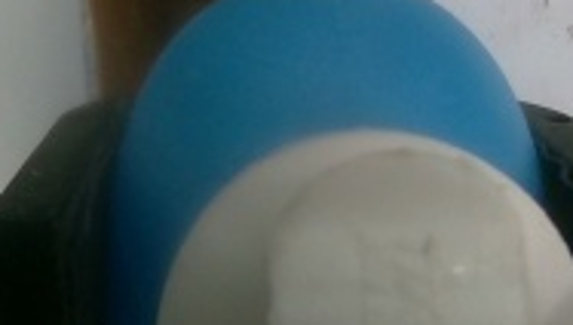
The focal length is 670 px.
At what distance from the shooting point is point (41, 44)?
0.422 metres

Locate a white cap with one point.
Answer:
(378,314)

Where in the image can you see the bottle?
(329, 87)

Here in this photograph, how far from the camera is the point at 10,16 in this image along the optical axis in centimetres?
42.0

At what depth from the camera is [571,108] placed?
1.415 feet

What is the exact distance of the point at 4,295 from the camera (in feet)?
0.244

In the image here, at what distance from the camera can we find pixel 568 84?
43.0 centimetres
